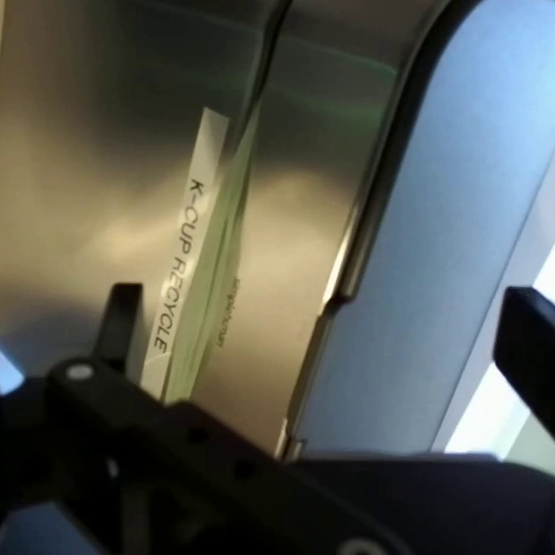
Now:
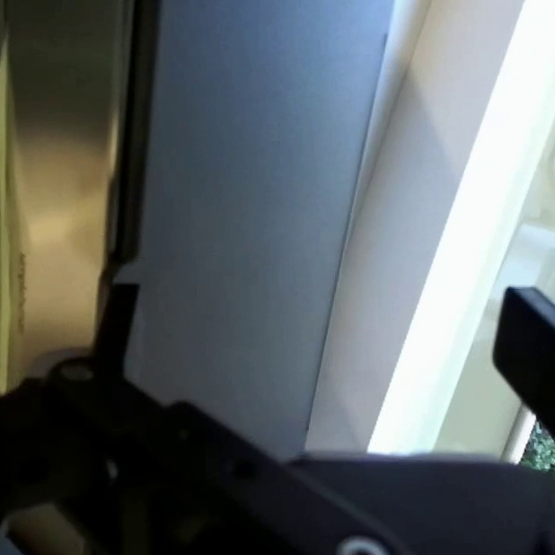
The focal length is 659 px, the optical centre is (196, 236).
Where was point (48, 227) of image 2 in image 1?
[270, 261]
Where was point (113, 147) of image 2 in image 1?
[355, 207]
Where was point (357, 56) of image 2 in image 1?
[541, 143]
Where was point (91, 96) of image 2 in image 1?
[341, 162]
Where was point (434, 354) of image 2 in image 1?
[496, 411]
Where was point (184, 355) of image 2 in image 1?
[360, 386]
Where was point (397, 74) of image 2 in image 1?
hidden
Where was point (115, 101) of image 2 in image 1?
[365, 170]
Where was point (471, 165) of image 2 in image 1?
out of view
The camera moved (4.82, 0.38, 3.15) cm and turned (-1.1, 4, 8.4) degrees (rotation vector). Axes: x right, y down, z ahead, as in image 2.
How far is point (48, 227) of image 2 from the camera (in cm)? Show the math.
Same point in image 1: (270, 261)
Lens distortion: small
With the camera's turn undone = (270, 261) rotated by (1.1, -4, -8.4) degrees = (226, 241)
Parallax in x = 226 - 48 = 178 px
Pixels from centre = 226 - 196 = 30 px
Depth = (focal length * move right - pixels from centre * move ahead) / parallax = (659 * 4.82 - 30 * 3.15) / 178 = (3176.38 - 94.5) / 178 = 3081.88 / 178 = 17.3 cm
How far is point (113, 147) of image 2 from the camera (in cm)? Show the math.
Same point in image 1: (355, 207)
Lens distortion: small
With the camera's turn undone = (355, 207) rotated by (1.1, -4, -8.4) degrees = (301, 176)
Parallax in x = 301 - 113 = 188 px
Pixels from centre = 301 - 196 = 105 px
Depth = (focal length * move right - pixels from centre * move ahead) / parallax = (659 * 4.82 - 105 * 3.15) / 188 = (3176.38 - 330.75) / 188 = 2845.63 / 188 = 15.1 cm
